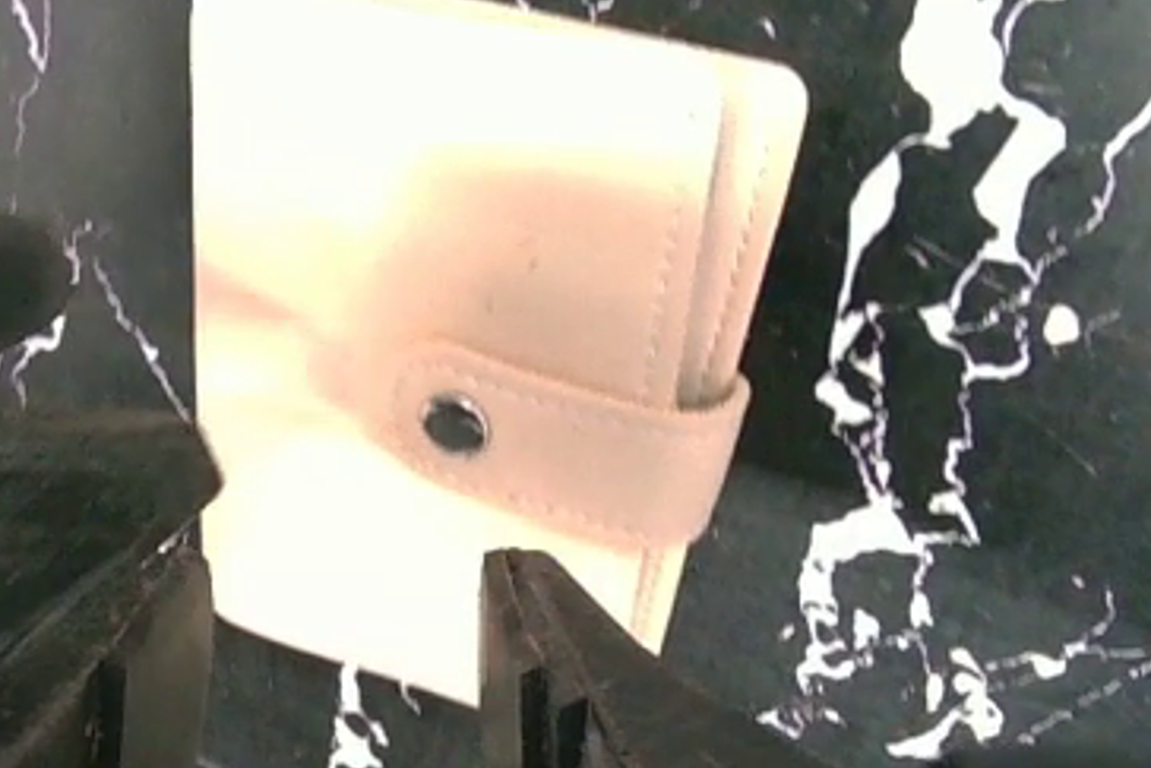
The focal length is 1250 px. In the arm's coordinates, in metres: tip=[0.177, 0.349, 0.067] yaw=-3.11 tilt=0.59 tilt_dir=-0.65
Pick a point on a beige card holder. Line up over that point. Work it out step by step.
Beige card holder: at (488, 216)
Going straight down, the gripper lands at: (443, 461)
Error right in the picture ≈ 0.004 m
Error up in the picture ≈ 0.035 m
Picture right, in the arm's axes = (cos(yaw), sin(yaw)) = (cos(-3.11), sin(-3.11)) = (-1.000, -0.032)
Picture up, in the arm's axes = (-sin(yaw), cos(yaw)) = (0.032, -1.000)
Move = error right × picture right + error up × picture up = 0.004 × (-1.000, -0.032) + 0.035 × (0.032, -1.000) = (-0.003, -0.035) m
Goal = tip + move = (0.177, 0.349) + (-0.003, -0.035) = (0.174, 0.314) m
Length of the move = √((-0.003)² + (-0.035)²) = 0.035 m
Already lined up (within 0.02 m)? 0.035 ≥ 0.02, so no
